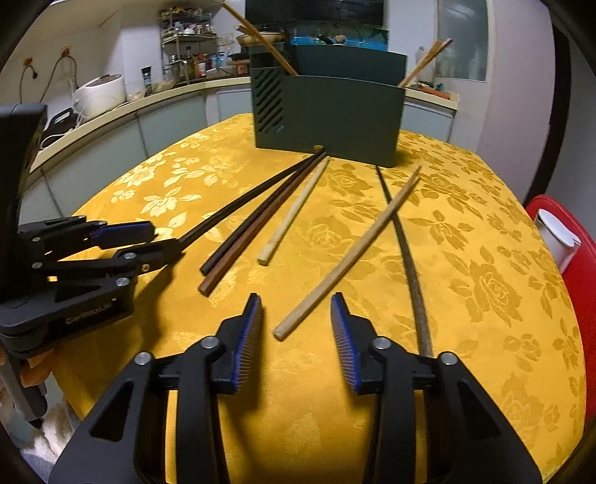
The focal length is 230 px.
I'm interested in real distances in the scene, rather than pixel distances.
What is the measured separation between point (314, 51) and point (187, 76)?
120.1cm

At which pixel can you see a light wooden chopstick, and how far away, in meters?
(346, 257), 0.154 meters

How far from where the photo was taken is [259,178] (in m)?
0.252

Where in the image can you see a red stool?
(574, 261)

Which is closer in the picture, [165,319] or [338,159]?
[165,319]

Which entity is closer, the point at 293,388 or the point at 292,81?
the point at 293,388

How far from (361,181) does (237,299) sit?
0.619ft

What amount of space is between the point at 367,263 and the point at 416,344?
67mm

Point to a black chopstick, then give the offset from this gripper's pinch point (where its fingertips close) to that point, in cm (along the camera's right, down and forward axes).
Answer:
(234, 204), offset (-5.8, -7.3, 7.7)

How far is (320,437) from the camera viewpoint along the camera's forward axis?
0.251 ft

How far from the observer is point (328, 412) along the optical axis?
0.086 metres

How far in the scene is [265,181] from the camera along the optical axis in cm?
23.9

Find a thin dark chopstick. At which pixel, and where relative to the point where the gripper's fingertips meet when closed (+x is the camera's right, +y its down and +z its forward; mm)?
(408,261), offset (80, -24, 24)

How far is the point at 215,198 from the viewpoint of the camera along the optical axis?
22.0cm

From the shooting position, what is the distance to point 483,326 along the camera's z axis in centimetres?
11.1

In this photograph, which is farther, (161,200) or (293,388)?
(161,200)

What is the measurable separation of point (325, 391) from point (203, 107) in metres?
1.277

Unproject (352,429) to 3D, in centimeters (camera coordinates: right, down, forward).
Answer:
(2.6, 8.6, 7.9)

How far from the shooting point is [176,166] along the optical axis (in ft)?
0.960

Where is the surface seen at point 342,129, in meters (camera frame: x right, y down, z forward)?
(0.060, -0.151, 0.270)

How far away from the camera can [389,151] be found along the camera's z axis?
0.268 meters

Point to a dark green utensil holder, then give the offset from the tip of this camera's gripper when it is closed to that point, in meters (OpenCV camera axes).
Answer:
[328, 115], offset (0.041, -0.204, 0.135)
